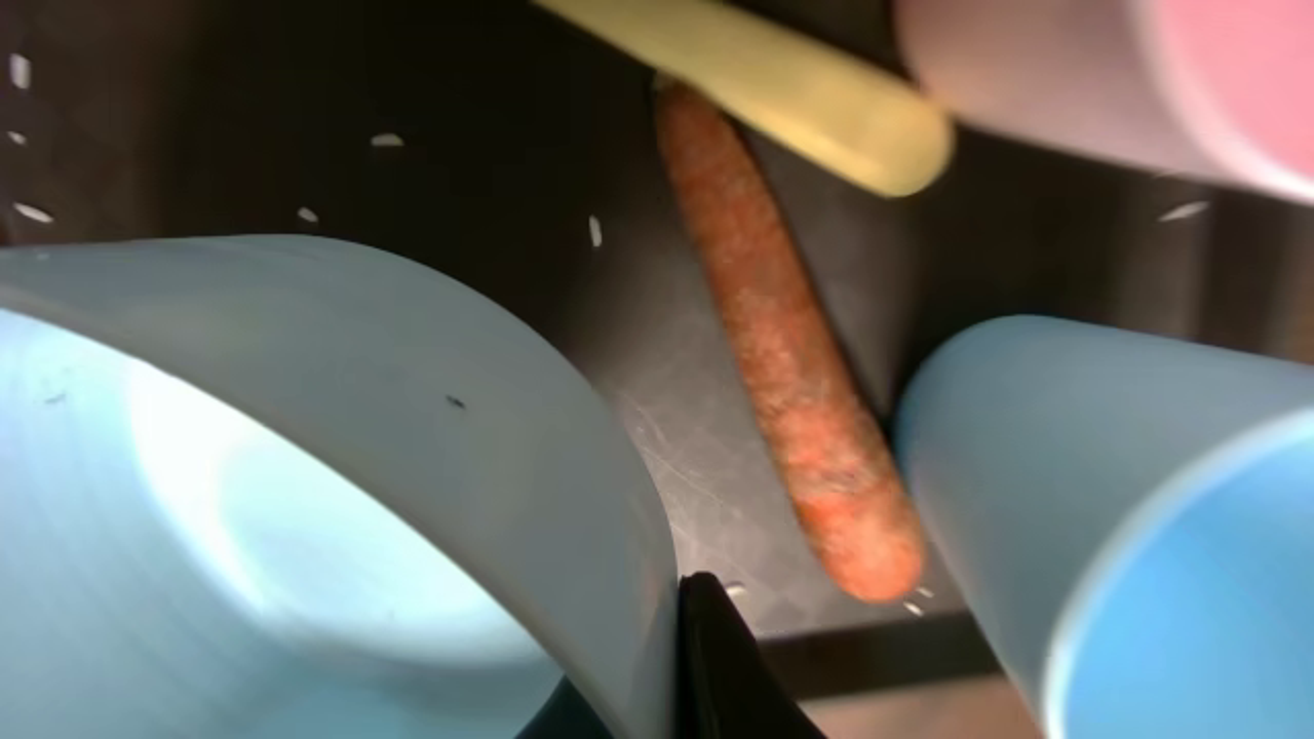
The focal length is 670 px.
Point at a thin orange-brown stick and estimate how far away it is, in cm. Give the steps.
Position in the image: (855, 512)
Endpoints: (670, 84), (892, 598)
Span in the image = √((892 - 670)² + (598 - 84)²) = 560 px
Real span ≈ 12.6 cm
Depth = focal length × real span / span in the image = 670 × 12.6 / 560 = 15.1 cm
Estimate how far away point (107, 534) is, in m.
0.109
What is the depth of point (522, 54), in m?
0.137
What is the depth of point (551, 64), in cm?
13.8
